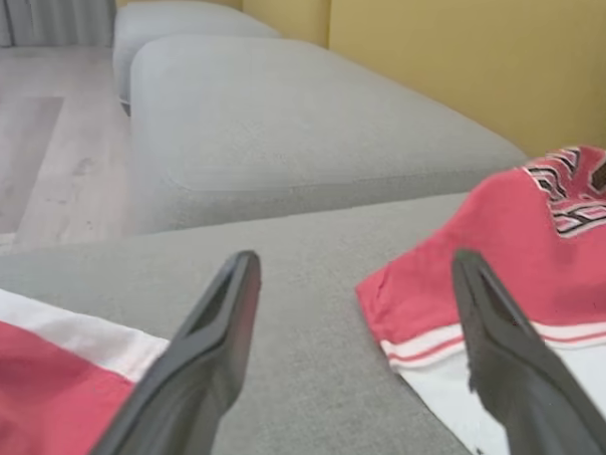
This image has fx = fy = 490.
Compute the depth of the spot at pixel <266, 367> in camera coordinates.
Depth: 24.7 cm.
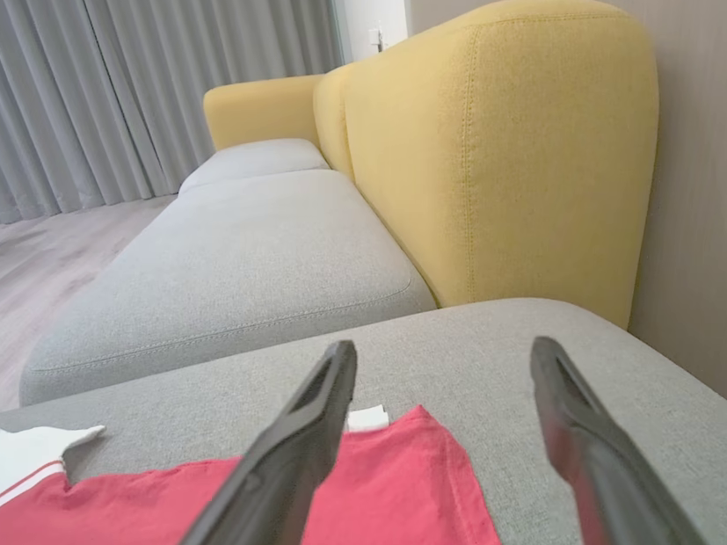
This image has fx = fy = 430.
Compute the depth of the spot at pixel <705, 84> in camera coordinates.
Depth: 49.2 cm.
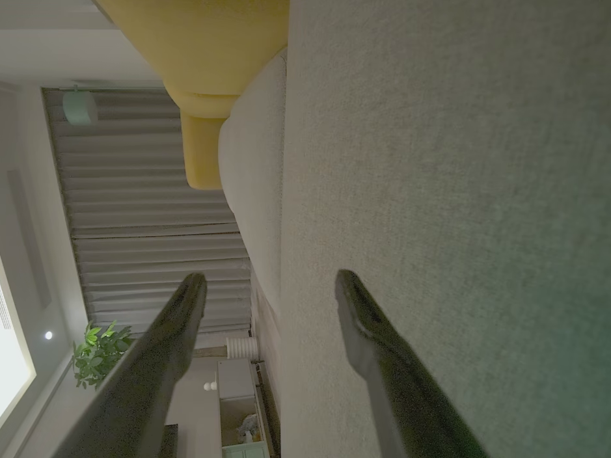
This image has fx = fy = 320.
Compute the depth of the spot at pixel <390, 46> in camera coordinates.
Depth: 16.4 cm.
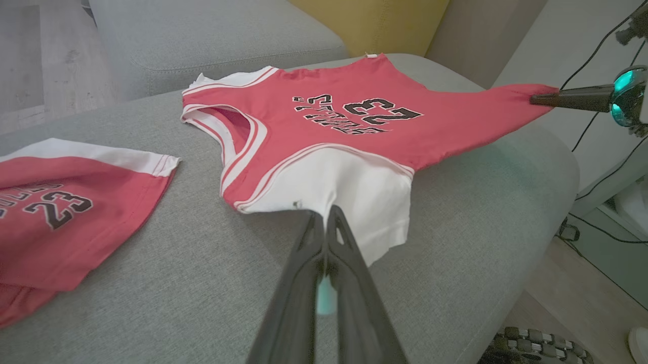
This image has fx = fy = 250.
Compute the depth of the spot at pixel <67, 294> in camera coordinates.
Depth: 16.8 cm.
